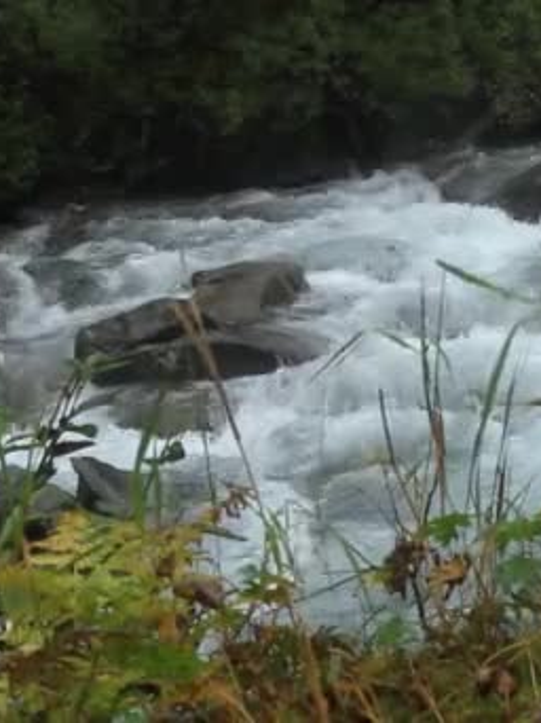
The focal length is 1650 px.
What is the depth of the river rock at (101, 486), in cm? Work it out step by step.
Edges: (76, 486), (131, 486)
Actual span ~ 18.1 cm
Apparent span = 131 - 76 = 55 px
Depth = focal length * actual span / apparent span = 1650 * 18.1 / 55 = 543.0 cm
